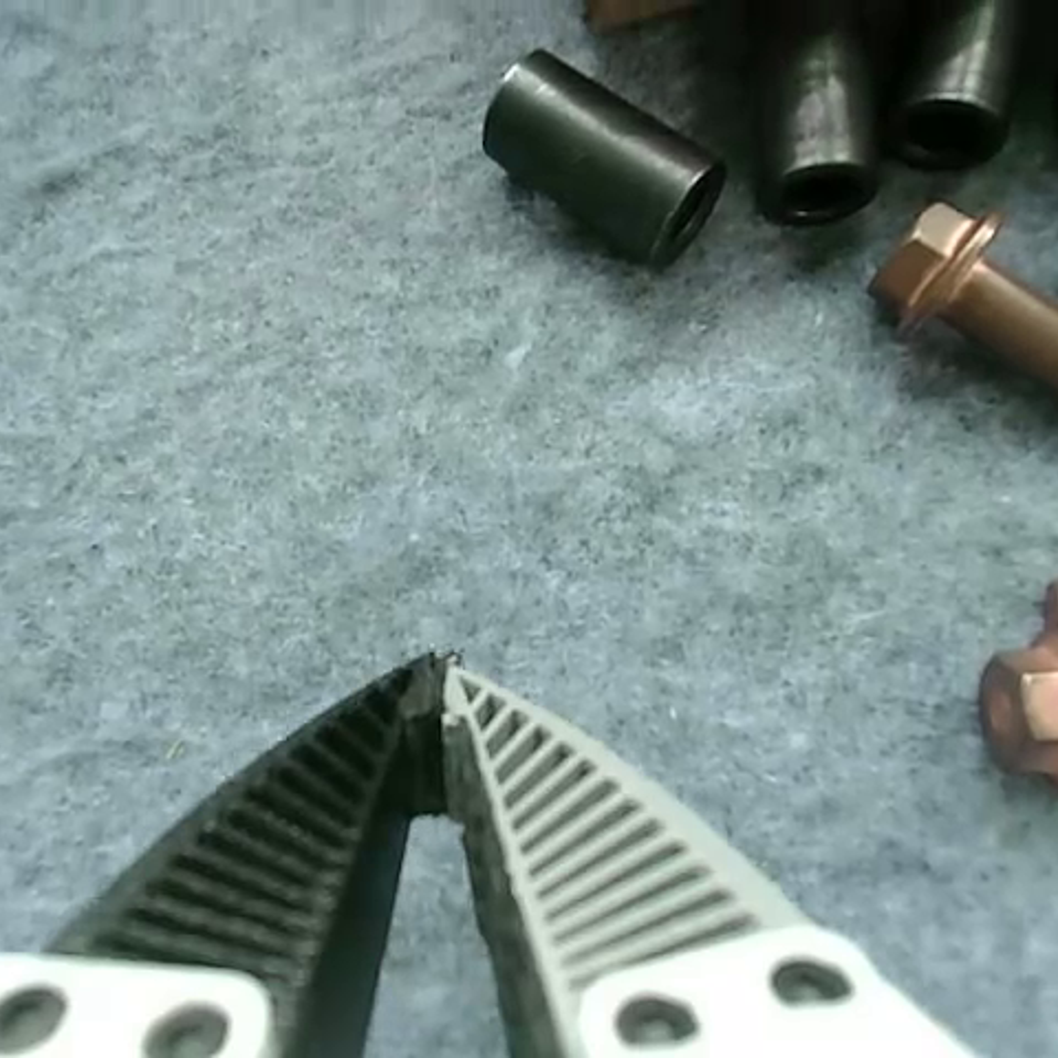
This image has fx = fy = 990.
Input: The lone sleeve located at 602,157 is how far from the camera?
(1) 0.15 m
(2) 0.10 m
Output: 1
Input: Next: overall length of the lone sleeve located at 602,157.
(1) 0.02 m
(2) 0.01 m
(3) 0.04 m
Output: 3
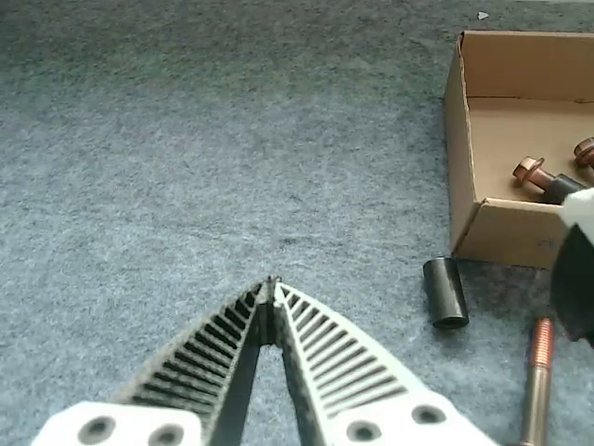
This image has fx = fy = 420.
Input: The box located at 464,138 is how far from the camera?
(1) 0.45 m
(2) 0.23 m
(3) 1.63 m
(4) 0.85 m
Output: 2
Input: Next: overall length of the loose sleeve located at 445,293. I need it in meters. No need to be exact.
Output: 0.04 m
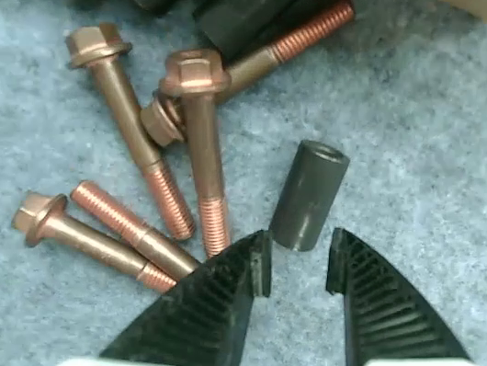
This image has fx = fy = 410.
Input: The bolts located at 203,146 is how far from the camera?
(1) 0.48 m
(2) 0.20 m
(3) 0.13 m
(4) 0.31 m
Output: 3
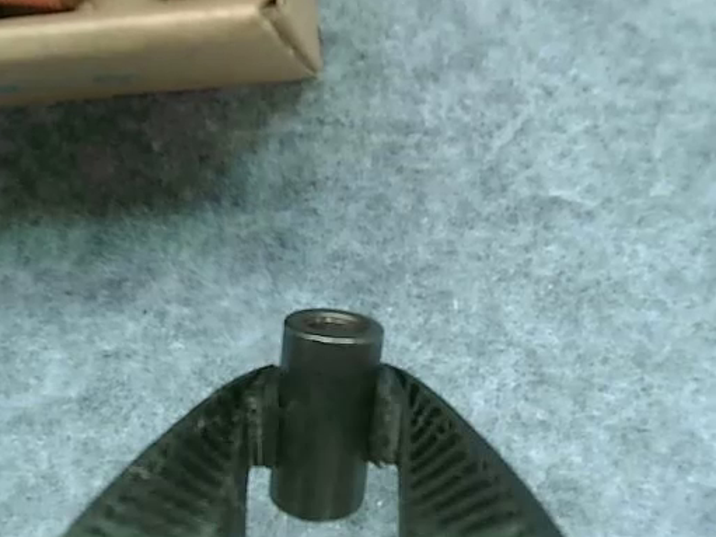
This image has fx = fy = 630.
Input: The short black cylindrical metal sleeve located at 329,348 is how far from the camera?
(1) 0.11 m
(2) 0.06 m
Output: 1
